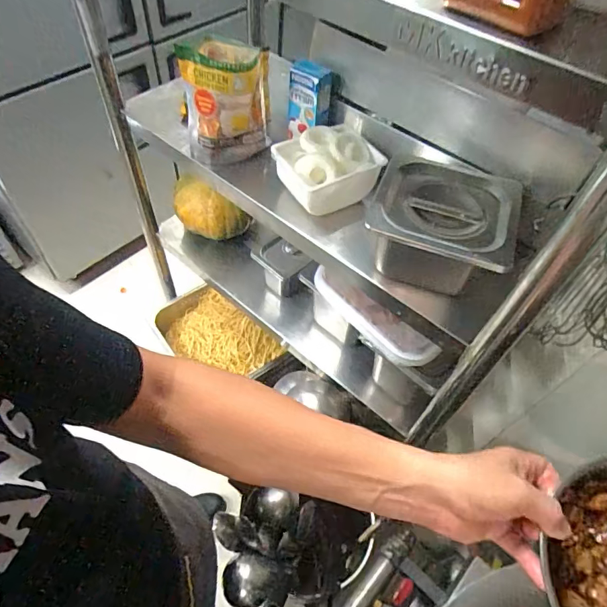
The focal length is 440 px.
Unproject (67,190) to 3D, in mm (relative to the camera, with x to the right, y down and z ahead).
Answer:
(-1019, -488, 1905)

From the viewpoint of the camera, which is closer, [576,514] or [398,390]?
[576,514]

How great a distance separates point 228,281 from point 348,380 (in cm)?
36.0

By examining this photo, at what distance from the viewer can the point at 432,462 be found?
1.264 ft

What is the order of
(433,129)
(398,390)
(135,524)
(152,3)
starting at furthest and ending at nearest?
(152,3) > (398,390) > (433,129) > (135,524)

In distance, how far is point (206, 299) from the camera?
49.86 inches

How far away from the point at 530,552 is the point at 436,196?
405mm

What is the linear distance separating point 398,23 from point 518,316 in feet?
0.99

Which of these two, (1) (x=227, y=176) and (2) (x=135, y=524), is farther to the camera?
(1) (x=227, y=176)

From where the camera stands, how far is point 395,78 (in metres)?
0.63

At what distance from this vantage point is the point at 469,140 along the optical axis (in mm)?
639

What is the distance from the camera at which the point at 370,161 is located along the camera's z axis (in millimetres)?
648

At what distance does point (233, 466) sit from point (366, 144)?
492 mm

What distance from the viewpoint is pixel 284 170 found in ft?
2.13

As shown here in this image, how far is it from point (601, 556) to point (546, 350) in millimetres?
311

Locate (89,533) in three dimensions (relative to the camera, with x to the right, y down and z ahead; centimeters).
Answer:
(-22.8, 24.5, 46.9)

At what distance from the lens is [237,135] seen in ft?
2.32

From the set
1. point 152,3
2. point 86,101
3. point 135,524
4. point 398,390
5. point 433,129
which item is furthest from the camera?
point 86,101

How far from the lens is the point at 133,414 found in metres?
0.38

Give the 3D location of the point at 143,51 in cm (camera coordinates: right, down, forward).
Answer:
(-52.8, -83.1, 146.0)

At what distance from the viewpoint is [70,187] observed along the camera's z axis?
74.93 inches

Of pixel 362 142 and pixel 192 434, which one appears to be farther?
pixel 362 142

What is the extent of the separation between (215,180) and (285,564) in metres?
0.70
